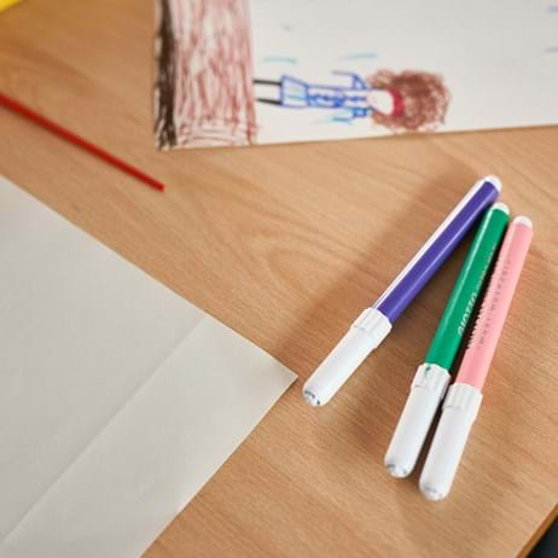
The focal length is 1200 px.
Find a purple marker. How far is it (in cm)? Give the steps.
Pixel: (399, 295)
Endpoints: (309, 401), (495, 176)
Size in the image = √((495 − 309)² + (401 − 176)²) = 292 px
Physical size ≈ 13.0 cm
Distance = focal length × physical size / size in the image = 1200 × 13.0 / 292 = 53.4 cm
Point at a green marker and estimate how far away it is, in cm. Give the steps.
Pixel: (446, 346)
Endpoints: (395, 476), (501, 203)
Size in the image = √((501 − 395)² + (476 − 203)²) = 293 px
Physical size ≈ 12.7 cm
Distance = focal length × physical size / size in the image = 1200 × 12.7 / 293 = 52.0 cm
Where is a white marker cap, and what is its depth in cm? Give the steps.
Pixel: (449, 440)
Endpoints: (429, 499), (468, 384)
Size in the image = √((468 − 429)² + (499 − 384)²) = 121 px
Physical size ≈ 5.0 cm
Distance = focal length × physical size / size in the image = 1200 × 5.0 / 121 = 49.6 cm
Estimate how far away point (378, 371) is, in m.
0.532
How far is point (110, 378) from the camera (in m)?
0.534
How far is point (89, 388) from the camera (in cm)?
53.2
